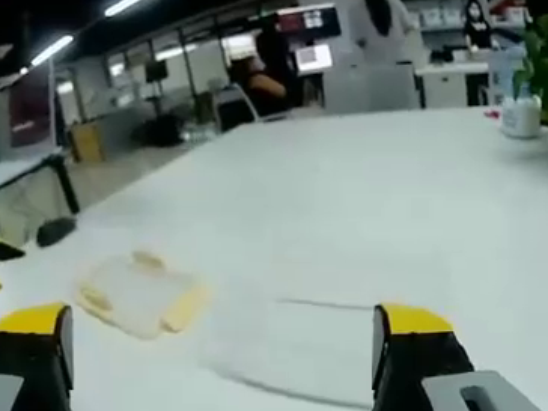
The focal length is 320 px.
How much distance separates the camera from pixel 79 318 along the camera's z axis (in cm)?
32.3

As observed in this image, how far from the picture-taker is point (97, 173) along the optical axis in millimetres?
3776

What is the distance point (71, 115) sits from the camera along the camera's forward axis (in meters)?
4.305

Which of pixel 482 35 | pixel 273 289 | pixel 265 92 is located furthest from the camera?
pixel 482 35

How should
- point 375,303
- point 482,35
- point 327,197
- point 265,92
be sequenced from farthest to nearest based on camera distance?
1. point 482,35
2. point 265,92
3. point 327,197
4. point 375,303

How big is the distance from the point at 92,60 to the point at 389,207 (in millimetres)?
5585

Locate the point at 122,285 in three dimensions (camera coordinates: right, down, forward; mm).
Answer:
(-196, 113, 383)

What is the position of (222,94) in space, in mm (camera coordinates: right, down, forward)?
(-662, -1455, 3951)

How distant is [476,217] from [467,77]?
286.8 centimetres

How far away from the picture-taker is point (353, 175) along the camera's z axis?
2.021 ft

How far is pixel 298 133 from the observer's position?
101.7 cm

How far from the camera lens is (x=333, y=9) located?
9.690 feet

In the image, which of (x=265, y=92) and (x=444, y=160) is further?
(x=265, y=92)

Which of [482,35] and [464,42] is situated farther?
[464,42]

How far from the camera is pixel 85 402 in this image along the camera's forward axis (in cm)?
21.2

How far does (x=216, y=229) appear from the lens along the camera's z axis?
506mm

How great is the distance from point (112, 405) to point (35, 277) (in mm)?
318

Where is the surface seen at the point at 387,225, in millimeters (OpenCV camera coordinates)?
(160, 31, 430)

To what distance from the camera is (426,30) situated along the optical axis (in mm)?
4229

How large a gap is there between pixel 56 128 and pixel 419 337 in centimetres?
84.7

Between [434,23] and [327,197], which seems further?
[434,23]

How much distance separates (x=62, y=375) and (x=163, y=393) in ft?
0.673

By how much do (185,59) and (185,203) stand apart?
484.3 centimetres
